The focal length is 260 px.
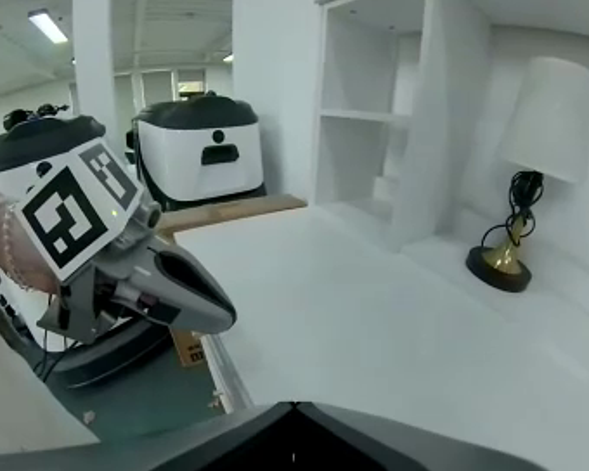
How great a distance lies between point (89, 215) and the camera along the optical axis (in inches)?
5.68

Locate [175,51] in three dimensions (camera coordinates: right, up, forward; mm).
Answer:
(-2234, 3593, 4378)

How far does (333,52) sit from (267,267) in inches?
19.96

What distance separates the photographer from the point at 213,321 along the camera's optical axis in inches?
8.17

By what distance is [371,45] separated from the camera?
591 millimetres

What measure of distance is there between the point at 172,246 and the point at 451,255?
1.674 ft

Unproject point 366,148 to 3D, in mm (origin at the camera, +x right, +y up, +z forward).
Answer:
(199, 249, 718)

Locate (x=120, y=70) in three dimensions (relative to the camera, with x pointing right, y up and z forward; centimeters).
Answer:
(-328.6, 327.6, 419.1)

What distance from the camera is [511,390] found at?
0.222 metres

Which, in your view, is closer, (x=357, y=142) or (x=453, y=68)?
(x=453, y=68)

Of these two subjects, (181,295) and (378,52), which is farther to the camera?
(378,52)

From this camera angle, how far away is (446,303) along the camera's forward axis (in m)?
0.367

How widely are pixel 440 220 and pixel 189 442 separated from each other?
0.636 metres

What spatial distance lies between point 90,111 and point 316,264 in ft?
5.491

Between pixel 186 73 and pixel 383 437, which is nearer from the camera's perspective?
pixel 383 437

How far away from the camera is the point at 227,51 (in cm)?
488.9

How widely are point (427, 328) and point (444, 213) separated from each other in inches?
13.53

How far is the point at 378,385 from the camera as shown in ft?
0.795

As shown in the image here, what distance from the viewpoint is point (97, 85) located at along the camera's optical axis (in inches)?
49.46

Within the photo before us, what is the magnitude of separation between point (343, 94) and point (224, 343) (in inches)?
24.03

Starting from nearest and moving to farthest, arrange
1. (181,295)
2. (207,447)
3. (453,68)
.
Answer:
1. (207,447)
2. (181,295)
3. (453,68)

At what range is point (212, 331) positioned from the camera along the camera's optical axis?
0.212m

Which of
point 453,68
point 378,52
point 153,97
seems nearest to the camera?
point 453,68
